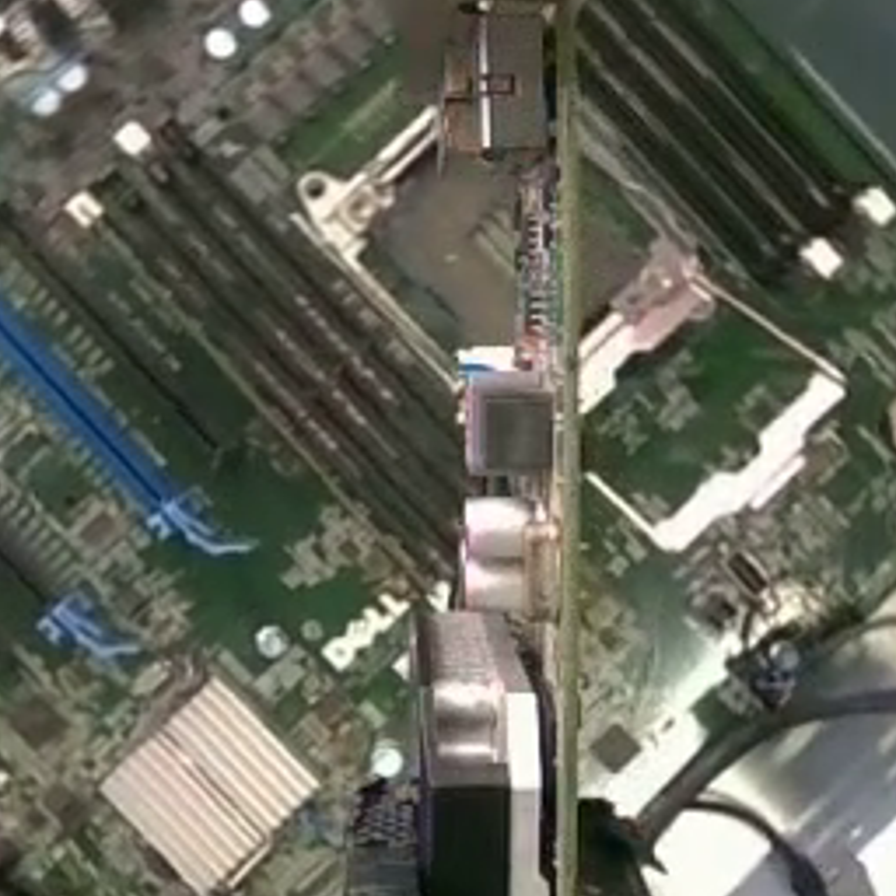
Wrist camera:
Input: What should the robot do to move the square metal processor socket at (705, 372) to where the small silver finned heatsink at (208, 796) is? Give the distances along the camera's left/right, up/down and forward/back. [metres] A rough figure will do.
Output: left: 0.14m, down: 0.11m, back: 0.01m
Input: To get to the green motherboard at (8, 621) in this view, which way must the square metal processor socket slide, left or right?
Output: left
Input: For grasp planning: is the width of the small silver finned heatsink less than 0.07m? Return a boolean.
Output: true
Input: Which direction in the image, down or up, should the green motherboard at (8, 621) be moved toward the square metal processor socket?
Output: up
